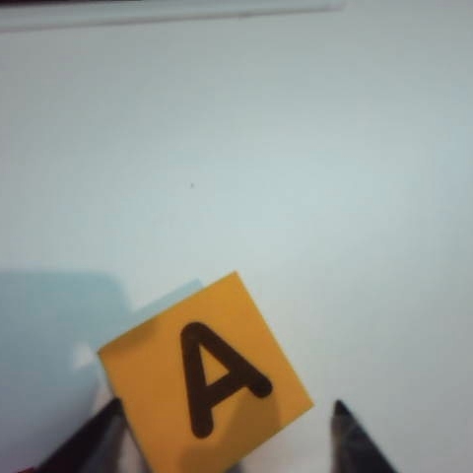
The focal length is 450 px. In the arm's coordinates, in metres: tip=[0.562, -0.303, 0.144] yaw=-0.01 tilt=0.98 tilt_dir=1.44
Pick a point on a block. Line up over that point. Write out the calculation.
Block: at (203, 379)
Going straight down, the gripper lands at: (213, 427)
Offset right in the image ≈ -0.004 m
Offset up in the image ≈ 0.013 m
Image right, in the arm's axes = (cos(yaw), sin(yaw)) = (cos(-0.01), sin(-0.01)) = (1.000, -0.010)
Image up, in the arm's axes = (-sin(yaw), cos(yaw)) = (0.010, 1.000)
Move = offset right * image right + offset up * image up = -0.004 * (1.000, -0.010) + 0.013 * (0.010, 1.000) = (-0.004, 0.013) m
Target = tip + move = (0.562, -0.303) + (-0.004, 0.013) = (0.558, -0.290) m
Length of the move = sqrt((-0.004)^2 + 0.013^2) = 0.014 m
Already lined up (within 0.02 m)? 0.014 < 0.02, so yes
